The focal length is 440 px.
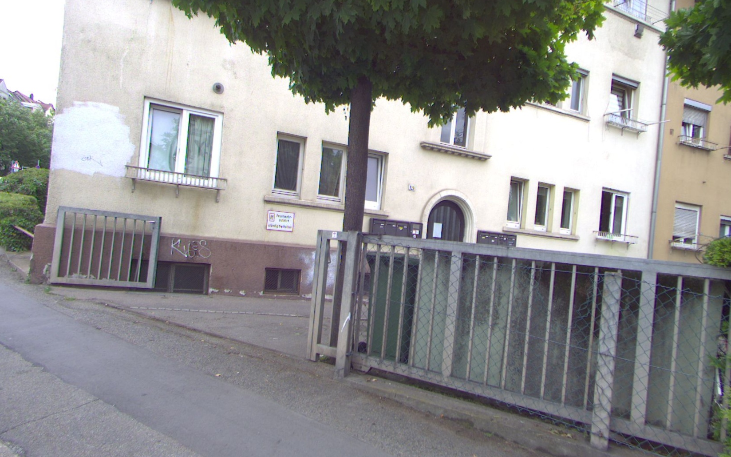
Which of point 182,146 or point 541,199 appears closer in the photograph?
point 182,146

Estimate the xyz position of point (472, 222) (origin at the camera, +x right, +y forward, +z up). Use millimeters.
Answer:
(2388, 9732, 126)

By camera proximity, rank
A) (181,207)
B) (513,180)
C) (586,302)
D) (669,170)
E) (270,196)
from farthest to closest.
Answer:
(669,170), (513,180), (270,196), (181,207), (586,302)

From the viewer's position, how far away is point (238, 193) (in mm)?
7777

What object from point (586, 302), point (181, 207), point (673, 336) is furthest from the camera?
point (181, 207)

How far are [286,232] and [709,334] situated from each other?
21.6 feet

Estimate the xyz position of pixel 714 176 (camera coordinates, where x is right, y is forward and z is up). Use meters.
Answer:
(10.65, 13.04, 1.53)

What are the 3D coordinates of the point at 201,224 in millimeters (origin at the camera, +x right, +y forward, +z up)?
(-2786, 7559, 56)

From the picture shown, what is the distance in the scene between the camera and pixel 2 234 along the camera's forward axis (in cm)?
861

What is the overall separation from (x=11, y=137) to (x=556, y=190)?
228 feet

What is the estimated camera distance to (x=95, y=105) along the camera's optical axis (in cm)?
694

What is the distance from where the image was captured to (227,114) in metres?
7.71

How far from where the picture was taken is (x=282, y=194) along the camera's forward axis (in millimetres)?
8227

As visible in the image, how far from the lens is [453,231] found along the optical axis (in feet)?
36.5

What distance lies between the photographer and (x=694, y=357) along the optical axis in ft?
8.90

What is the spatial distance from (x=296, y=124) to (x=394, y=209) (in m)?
2.52

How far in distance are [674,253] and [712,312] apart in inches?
474

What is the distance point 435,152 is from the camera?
930cm

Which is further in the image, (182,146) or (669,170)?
(669,170)

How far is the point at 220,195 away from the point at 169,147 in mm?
1107

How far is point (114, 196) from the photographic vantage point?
7051 millimetres

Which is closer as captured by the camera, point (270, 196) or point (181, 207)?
point (181, 207)

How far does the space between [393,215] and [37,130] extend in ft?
244
